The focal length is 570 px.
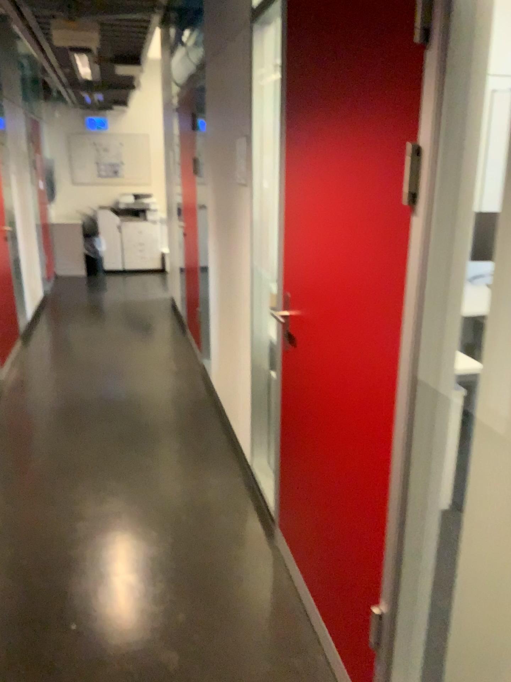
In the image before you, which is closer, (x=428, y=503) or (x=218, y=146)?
(x=428, y=503)

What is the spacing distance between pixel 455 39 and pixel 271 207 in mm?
1545

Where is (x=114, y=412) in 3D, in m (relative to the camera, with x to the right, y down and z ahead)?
(-0.95, 0.54, 3.88)

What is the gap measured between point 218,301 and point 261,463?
1.10 m

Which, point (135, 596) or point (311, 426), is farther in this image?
point (135, 596)

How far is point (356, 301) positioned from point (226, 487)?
173 centimetres

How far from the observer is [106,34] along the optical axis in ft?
10.3

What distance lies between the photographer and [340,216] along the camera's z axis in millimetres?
1612

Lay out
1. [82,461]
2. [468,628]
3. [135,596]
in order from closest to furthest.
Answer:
[468,628] < [135,596] < [82,461]

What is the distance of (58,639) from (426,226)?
6.11 ft

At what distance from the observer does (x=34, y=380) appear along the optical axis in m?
4.45

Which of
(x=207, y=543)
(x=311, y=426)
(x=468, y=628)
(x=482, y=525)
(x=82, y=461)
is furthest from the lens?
(x=82, y=461)

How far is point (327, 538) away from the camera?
188cm

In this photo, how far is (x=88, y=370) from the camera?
4695 mm

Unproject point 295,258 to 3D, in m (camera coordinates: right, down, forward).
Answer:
(0.15, -0.27, 2.04)

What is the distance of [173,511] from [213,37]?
2438mm

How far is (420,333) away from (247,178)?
1801 millimetres

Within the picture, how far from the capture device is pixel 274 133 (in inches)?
97.2

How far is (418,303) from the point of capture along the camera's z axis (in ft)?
3.97

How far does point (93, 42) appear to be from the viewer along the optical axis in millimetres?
3166

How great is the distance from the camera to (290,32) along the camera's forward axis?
191 cm

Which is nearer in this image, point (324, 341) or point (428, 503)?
point (428, 503)

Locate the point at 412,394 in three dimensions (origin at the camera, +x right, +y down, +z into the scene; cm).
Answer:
(36, 14, 129)
